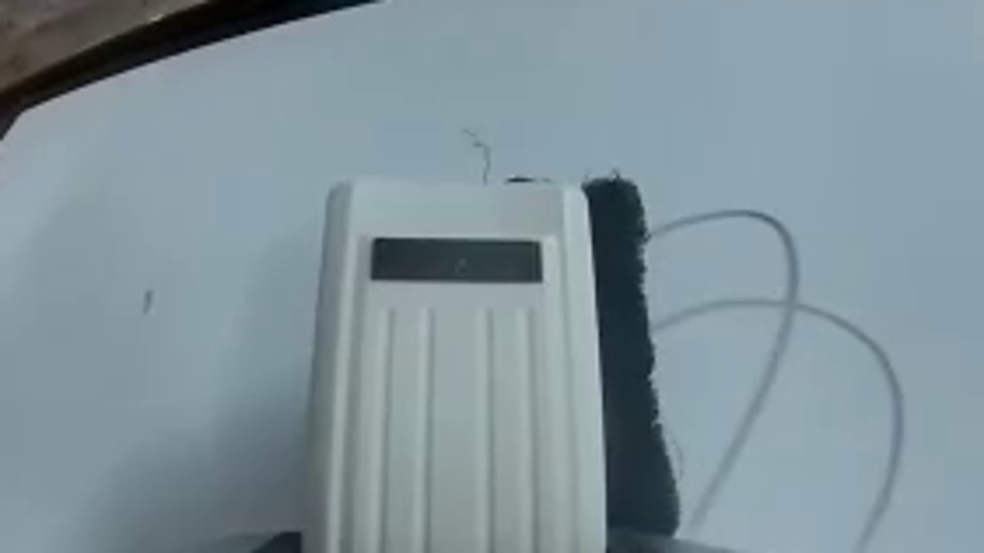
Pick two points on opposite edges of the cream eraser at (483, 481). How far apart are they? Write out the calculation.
Actual size ≈ 5.2 cm
Edge pixels: (306, 481), (604, 481)
Size in the image = 604 - 306 = 298 px
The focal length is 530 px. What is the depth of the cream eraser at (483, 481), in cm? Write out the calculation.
Depth = focal length · actual size / size in the image = 530 · 5.2 / 298 = 9.2 cm
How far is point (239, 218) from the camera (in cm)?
21.5
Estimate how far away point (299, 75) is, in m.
0.267
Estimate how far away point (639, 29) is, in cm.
22.0
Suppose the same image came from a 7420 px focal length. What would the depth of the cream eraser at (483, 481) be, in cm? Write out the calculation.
Depth = focal length · actual size / size in the image = 7420 · 5.2 / 298 = 129.5 cm
